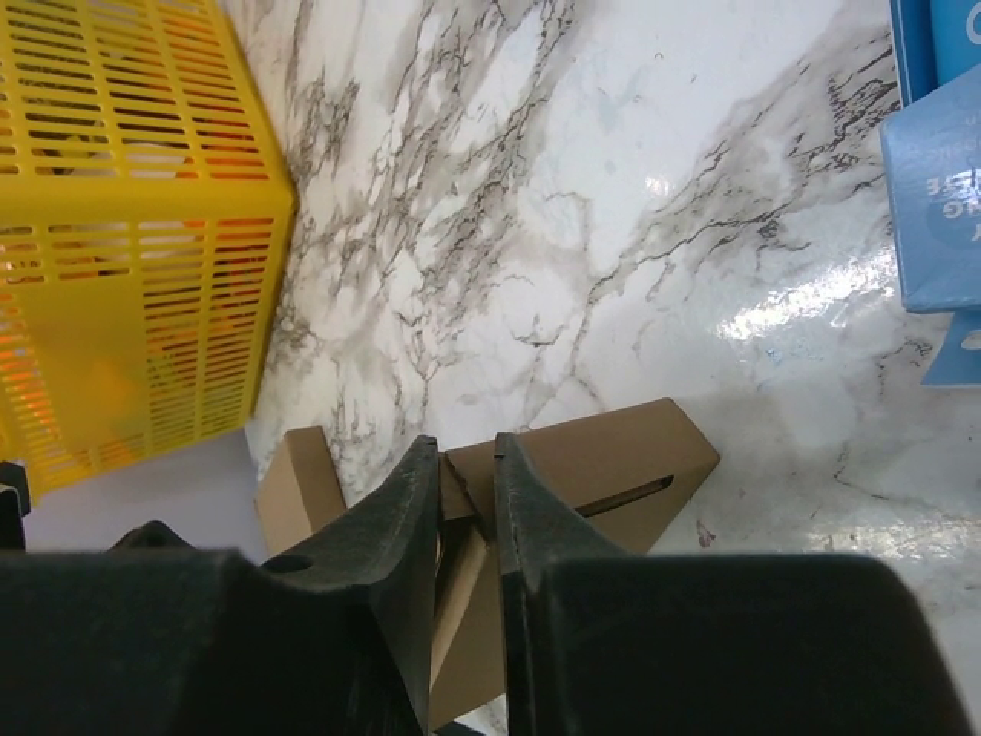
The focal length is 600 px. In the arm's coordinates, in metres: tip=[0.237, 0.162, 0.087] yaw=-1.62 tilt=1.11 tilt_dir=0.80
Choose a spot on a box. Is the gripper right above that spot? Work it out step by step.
Box: at (931, 138)
Where the gripper would land: (566, 426)
Offset right in the image ≈ 0.074 m
Offset up in the image ≈ 0.068 m
Image right, in the arm's axes = (cos(yaw), sin(yaw)) = (cos(-1.62), sin(-1.62)) = (-0.049, -0.999)
Image up, in the arm's axes = (-sin(yaw), cos(yaw)) = (0.999, -0.049)
Move = offset right × image right + offset up × image up = 0.074 × (-0.049, -0.999) + 0.068 × (0.999, -0.049) = (0.064, -0.077) m
Target = tip + move = (0.237, 0.162) + (0.064, -0.077) = (0.301, 0.085) m
Length of the move = √(0.064² + (-0.077)²) = 0.100 m
Lined up (within 0.02 m)? 0.100 ≥ 0.02, so no
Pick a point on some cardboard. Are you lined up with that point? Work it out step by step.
Cardboard: at (298, 499)
Where the gripper would land: (566, 426)
Offset right in the image ≈ -0.336 m
Offset up in the image ≈ -0.157 m
Image right, in the arm's axes = (cos(yaw), sin(yaw)) = (cos(-1.62), sin(-1.62)) = (-0.049, -0.999)
Image up, in the arm's axes = (-sin(yaw), cos(yaw)) = (0.999, -0.049)
Move = offset right × image right + offset up × image up = -0.336 × (-0.049, -0.999) + (-0.157) × (0.999, -0.049) = (-0.140, 0.343) m
Target = tip + move = (0.237, 0.162) + (-0.140, 0.343) = (0.097, 0.505) m
Length of the move = √((-0.140)² + 0.343²) = 0.370 m
Lined up (within 0.02 m)? 0.370 ≥ 0.02, so no
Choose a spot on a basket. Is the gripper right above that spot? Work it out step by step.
Basket: at (147, 198)
Where the gripper would land: (566, 426)
Offset right in the image ≈ -0.332 m
Offset up in the image ≈ 0.074 m
Image right, in the arm's axes = (cos(yaw), sin(yaw)) = (cos(-1.62), sin(-1.62)) = (-0.049, -0.999)
Image up, in the arm's axes = (-sin(yaw), cos(yaw)) = (0.999, -0.049)
Move = offset right × image right + offset up × image up = -0.332 × (-0.049, -0.999) + 0.074 × (0.999, -0.049) = (0.090, 0.328) m
Target = tip + move = (0.237, 0.162) + (0.090, 0.328) = (0.327, 0.490) m
Length of the move = √(0.090² + 0.328²) = 0.340 m
Lined up (within 0.02 m)? 0.340 ≥ 0.02, so no
